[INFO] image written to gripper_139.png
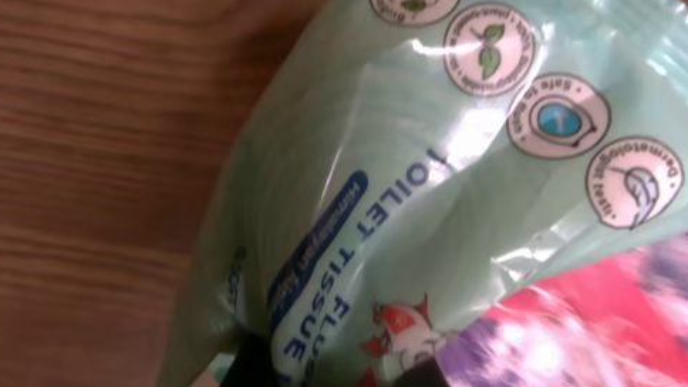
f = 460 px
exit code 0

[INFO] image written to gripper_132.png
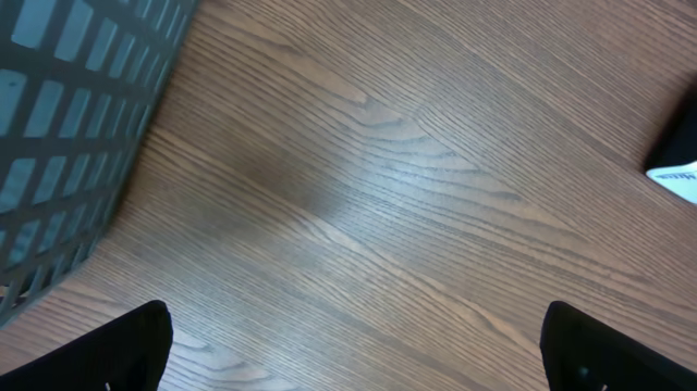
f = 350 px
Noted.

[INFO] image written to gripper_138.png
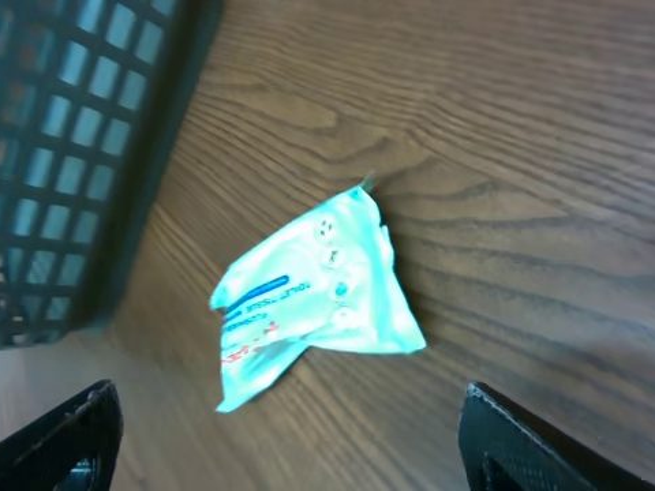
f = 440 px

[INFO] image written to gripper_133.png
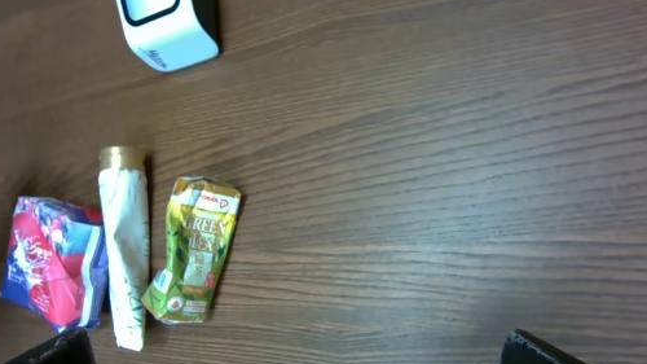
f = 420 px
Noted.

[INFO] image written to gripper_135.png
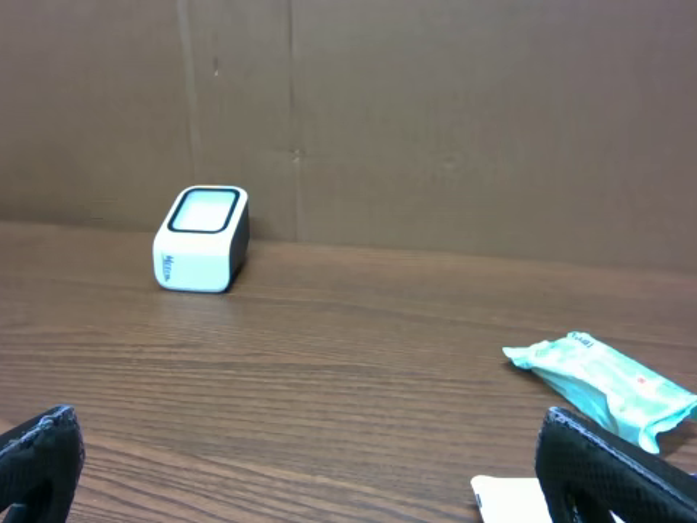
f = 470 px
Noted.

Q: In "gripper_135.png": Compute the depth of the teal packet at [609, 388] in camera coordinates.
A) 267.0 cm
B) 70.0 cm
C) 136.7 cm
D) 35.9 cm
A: D) 35.9 cm
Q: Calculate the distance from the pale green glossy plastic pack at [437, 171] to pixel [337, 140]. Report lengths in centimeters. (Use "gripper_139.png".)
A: 1.8 cm
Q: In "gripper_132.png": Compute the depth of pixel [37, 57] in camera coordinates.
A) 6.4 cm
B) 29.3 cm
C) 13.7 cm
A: C) 13.7 cm
